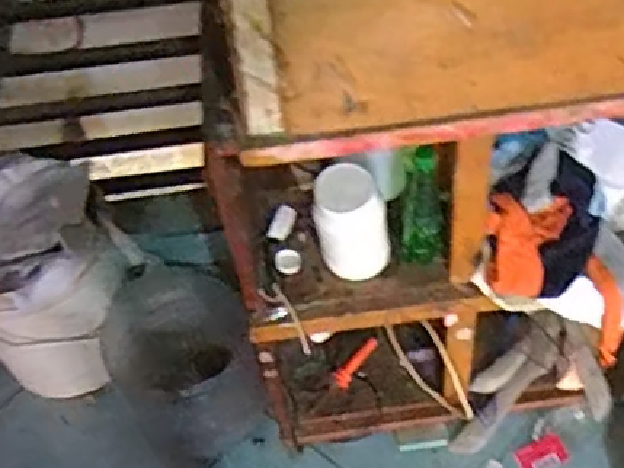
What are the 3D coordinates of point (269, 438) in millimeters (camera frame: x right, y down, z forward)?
(-73, 361, 1503)

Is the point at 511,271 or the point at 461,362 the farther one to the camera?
the point at 461,362

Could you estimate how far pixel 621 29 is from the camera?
0.84m

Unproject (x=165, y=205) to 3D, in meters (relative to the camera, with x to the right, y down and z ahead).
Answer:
(-0.291, -0.057, 1.699)

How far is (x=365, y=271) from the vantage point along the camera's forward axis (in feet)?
4.01

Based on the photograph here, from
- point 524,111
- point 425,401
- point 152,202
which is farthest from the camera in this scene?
point 152,202

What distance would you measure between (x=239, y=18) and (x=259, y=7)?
22 mm

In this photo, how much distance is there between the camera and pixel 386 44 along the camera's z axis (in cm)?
83.4

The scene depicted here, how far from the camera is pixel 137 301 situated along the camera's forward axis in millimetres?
1479

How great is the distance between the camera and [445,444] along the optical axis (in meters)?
1.48

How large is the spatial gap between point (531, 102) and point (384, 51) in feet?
0.60

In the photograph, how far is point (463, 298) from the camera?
3.982ft

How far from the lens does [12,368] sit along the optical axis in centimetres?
149.9

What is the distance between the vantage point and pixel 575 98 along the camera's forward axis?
0.90 metres

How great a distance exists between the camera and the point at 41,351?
1.48 meters

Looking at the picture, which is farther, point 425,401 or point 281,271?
point 425,401

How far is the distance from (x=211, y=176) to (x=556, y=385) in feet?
2.50

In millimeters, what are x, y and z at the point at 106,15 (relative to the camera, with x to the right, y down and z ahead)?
(-335, -359, 1400)

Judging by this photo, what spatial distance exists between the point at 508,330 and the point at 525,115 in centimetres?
74.1

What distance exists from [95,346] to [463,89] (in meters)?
0.91

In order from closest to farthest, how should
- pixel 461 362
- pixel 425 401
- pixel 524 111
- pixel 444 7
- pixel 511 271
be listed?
pixel 444 7, pixel 524 111, pixel 511 271, pixel 461 362, pixel 425 401

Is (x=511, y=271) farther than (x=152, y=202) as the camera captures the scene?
No

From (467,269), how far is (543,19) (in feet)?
1.46
